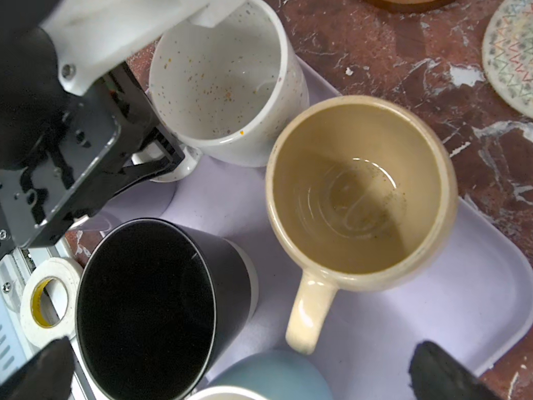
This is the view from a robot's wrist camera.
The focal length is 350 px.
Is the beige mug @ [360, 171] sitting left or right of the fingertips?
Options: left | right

right

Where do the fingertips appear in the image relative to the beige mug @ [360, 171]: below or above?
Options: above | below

below

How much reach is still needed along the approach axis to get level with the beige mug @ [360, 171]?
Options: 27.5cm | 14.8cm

14.8cm

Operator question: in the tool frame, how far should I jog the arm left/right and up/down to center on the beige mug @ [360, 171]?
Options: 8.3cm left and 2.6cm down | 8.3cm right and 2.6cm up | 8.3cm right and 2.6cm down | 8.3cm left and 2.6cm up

8.3cm right and 2.6cm down

